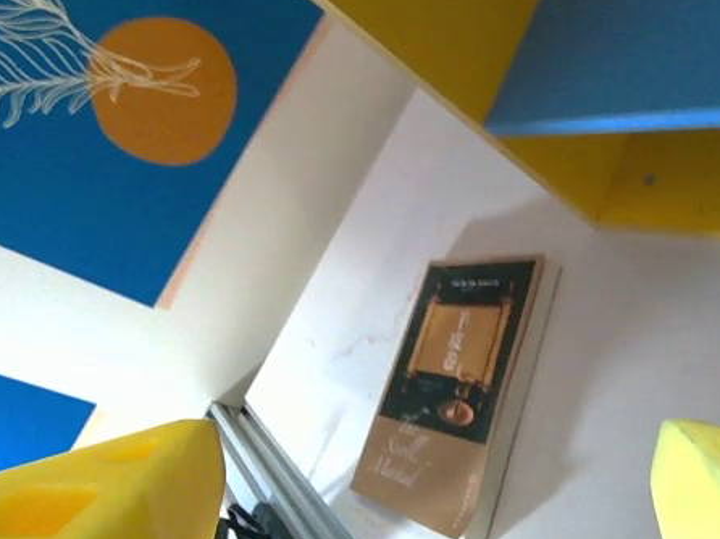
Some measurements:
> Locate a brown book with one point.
(456,392)
